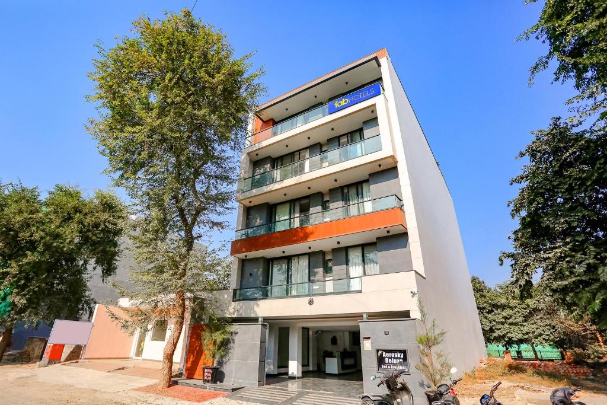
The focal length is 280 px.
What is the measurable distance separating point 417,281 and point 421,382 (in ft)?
14.5

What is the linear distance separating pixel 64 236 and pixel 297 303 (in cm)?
1610

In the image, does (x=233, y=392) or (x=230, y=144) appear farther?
(x=230, y=144)

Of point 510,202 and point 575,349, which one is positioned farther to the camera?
point 575,349

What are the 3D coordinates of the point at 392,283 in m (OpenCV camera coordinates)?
(3.71, 3.40, 11.89)

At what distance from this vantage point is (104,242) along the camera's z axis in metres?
21.1

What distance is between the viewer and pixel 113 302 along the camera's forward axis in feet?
45.2

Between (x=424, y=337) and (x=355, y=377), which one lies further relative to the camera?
(x=355, y=377)

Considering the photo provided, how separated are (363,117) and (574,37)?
29.9ft

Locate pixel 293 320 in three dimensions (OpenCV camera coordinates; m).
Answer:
(-0.53, 6.39, 15.38)

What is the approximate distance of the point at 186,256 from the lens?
13492 millimetres

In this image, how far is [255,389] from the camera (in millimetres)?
12008

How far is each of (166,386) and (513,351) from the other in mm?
28815

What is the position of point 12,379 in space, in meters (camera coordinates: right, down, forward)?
(-13.01, 7.93, 12.71)

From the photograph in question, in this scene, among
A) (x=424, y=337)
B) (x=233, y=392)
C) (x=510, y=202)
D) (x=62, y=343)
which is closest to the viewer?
(x=424, y=337)

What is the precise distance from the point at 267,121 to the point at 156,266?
13.1m

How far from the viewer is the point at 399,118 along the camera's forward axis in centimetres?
1602

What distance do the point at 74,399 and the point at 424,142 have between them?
23.9 meters

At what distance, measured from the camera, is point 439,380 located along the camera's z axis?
9.32 m

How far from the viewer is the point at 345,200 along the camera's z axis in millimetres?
16234

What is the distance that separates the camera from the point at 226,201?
15750 mm

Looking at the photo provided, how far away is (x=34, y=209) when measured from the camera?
18.3 m

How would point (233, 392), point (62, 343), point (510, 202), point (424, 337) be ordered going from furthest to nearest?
point (62, 343)
point (510, 202)
point (233, 392)
point (424, 337)
